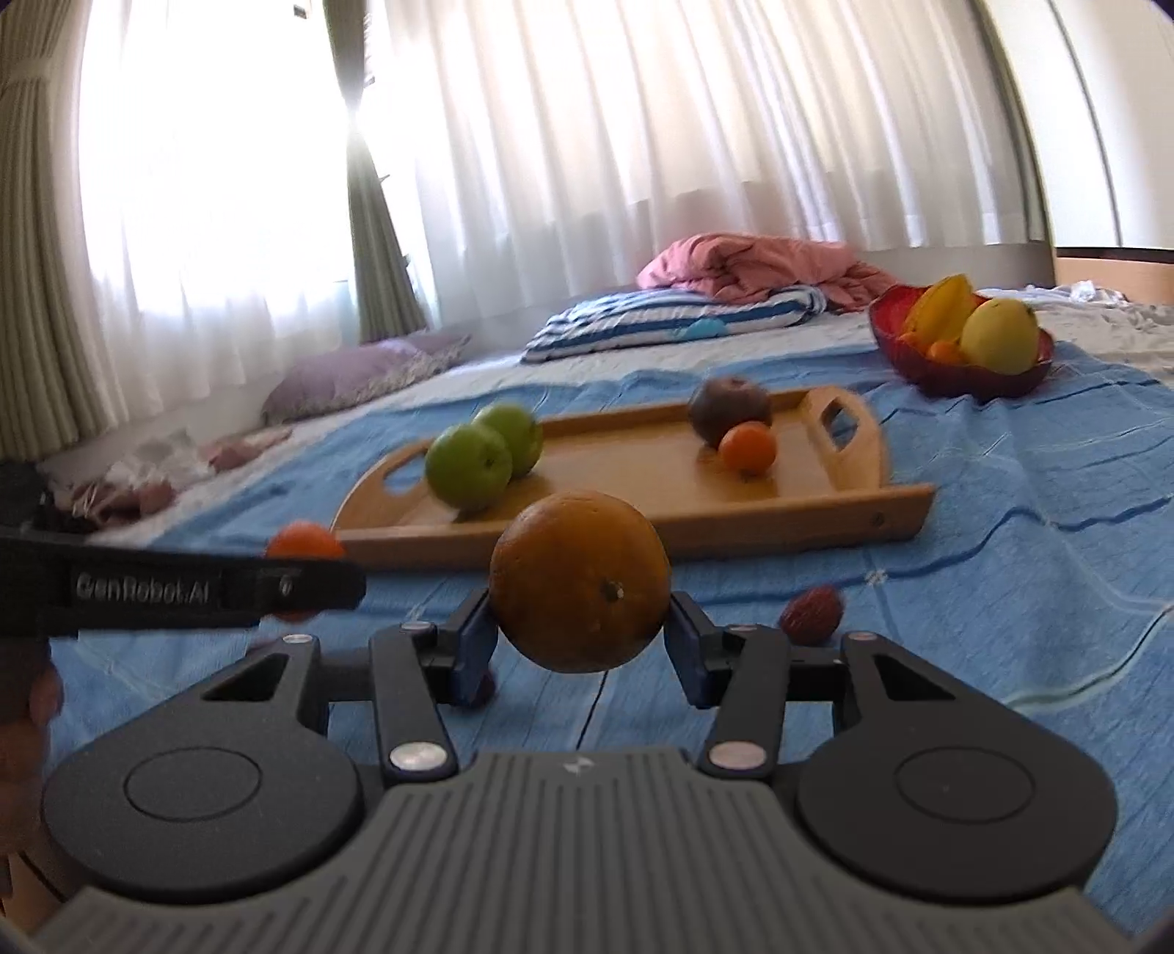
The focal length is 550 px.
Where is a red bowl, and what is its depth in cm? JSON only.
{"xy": [935, 379], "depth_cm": 42.1}
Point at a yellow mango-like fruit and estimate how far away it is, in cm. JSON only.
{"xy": [939, 316], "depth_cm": 45.1}
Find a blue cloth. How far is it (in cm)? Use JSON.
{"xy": [1033, 584], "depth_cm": 14.8}
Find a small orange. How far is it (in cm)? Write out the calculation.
Position in the image: (748, 448)
Opposite edges: (722, 437), (776, 456)
Apparent size = √((776 − 722)² + (456 − 437)²) = 57 px
True size ≈ 3.4 cm
Distance = focal length × true size ÷ apparent size = 550 × 3.4 ÷ 57 = 32.8 cm
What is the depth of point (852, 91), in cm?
125.6
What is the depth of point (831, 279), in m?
1.249
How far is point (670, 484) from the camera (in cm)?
34.5
